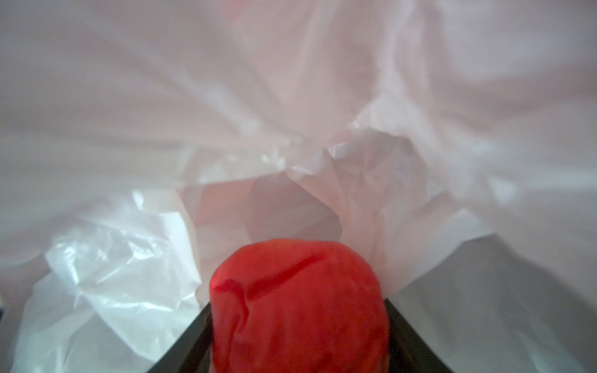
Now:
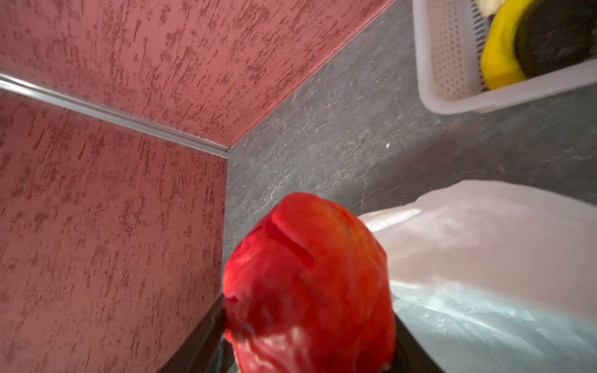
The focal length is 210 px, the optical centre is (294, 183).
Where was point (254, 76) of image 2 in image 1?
out of view
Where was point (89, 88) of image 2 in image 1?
out of view
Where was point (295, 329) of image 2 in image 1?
moved
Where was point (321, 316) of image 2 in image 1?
moved
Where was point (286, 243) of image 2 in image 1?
moved
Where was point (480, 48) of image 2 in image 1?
out of view
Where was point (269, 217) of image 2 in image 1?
moved
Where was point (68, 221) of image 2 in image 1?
out of view
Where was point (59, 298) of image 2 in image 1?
out of view
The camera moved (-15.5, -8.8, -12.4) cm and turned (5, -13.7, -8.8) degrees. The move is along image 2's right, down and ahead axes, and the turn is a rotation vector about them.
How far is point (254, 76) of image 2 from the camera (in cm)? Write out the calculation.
Same point in image 1: out of view, so can't triangulate
Estimated depth: about 61.3 cm
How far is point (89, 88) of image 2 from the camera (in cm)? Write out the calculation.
Same point in image 1: out of view, so can't triangulate
Estimated depth: about 61.8 cm
